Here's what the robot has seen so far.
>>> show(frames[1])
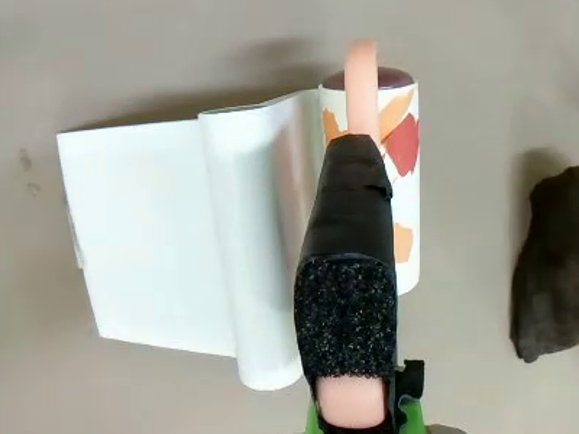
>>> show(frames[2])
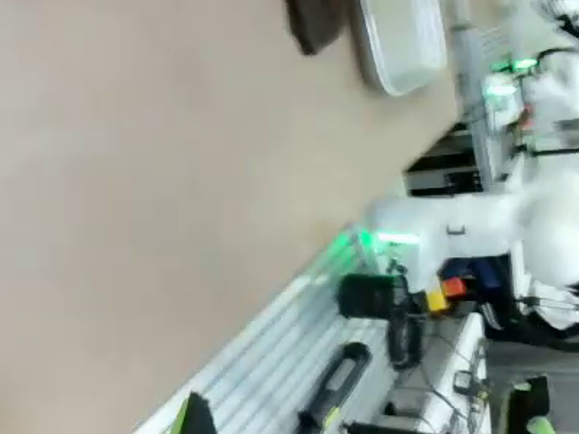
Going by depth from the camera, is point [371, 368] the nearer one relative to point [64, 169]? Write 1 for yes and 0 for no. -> 0
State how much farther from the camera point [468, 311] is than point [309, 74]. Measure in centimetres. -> The depth of point [468, 311] minus the depth of point [309, 74] comes out to 69.4 cm.
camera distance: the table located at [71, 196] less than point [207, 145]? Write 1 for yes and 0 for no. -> 1
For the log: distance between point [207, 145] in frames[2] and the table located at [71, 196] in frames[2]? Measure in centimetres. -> The distance separating point [207, 145] in frames[2] and the table located at [71, 196] in frames[2] is roughly 13.5 cm.
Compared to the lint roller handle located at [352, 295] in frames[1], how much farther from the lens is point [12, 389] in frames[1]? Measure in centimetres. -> The range offset of point [12, 389] in frames[1] beyond the lint roller handle located at [352, 295] in frames[1] is 14.7 cm.
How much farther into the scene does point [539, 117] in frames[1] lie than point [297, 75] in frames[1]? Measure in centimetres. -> From the viewpoint, point [539, 117] in frames[1] is farther than point [297, 75] in frames[1] by approximately 8.6 cm.
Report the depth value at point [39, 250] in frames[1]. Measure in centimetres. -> The z-distance from the camera to point [39, 250] in frames[1] is 23.2 cm.
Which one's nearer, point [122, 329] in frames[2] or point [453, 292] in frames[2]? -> The nearer to the camera, of point [122, 329] in frames[2] and point [453, 292] in frames[2], is point [122, 329] in frames[2].
